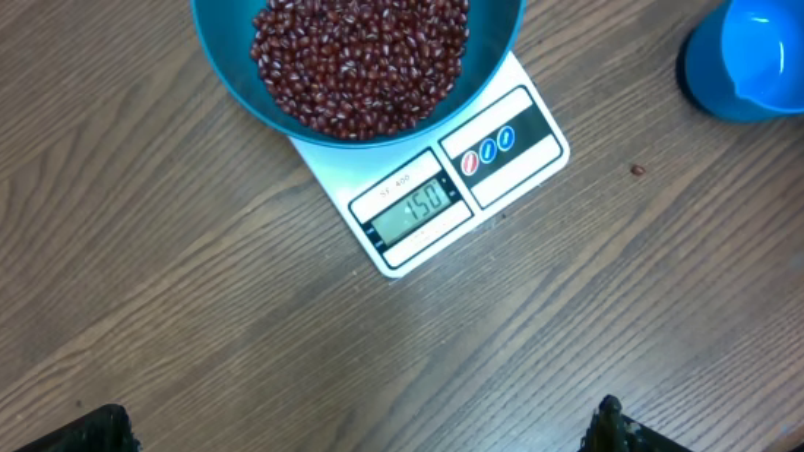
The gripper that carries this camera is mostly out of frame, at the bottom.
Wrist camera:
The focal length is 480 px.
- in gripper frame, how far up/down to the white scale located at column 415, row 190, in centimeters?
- Down by 2.5 cm
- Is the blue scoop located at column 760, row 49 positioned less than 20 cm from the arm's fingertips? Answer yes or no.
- No
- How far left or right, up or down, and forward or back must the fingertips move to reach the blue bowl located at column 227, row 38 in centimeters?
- Left by 7.8 cm, then up by 6.9 cm, then forward by 22.2 cm
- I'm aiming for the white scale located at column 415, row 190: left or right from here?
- Right
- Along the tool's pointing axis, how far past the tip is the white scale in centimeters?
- 24.0 cm
